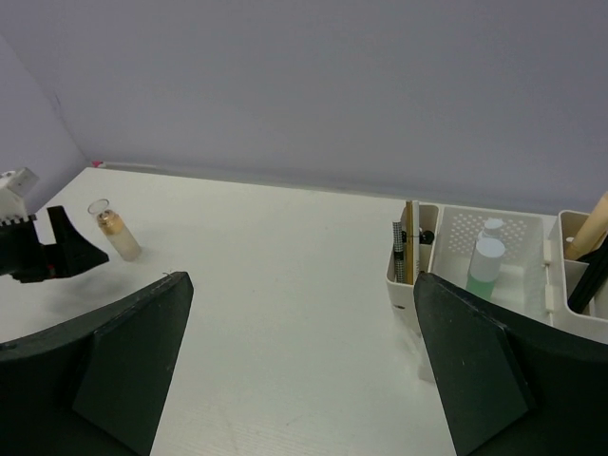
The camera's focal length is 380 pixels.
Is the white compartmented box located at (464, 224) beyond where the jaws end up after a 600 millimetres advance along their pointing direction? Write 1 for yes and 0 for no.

0

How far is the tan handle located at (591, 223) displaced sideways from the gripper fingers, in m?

Right by 0.301 metres.

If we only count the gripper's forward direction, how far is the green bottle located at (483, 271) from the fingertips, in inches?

6.5 inches.

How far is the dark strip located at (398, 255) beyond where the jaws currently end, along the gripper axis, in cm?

17.2 centimetres.

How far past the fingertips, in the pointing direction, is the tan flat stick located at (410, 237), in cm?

18.5 centimetres.

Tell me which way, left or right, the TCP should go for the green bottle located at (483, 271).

Right.

